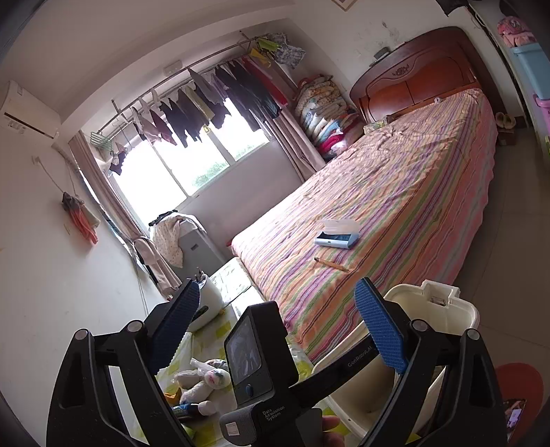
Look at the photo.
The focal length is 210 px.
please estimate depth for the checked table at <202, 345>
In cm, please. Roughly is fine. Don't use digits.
fifty-five centimetres
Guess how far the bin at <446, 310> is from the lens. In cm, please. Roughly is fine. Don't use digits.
twenty-two centimetres
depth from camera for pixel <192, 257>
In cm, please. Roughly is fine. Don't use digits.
two hundred twenty centimetres
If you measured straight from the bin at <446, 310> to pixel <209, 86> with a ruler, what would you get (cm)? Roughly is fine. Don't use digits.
two hundred fifty-nine centimetres
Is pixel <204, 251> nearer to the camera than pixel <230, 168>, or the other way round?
pixel <204, 251>
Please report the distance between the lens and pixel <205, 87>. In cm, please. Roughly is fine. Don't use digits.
one hundred ninety-four centimetres
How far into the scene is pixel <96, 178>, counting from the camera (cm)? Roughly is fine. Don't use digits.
one hundred forty-six centimetres
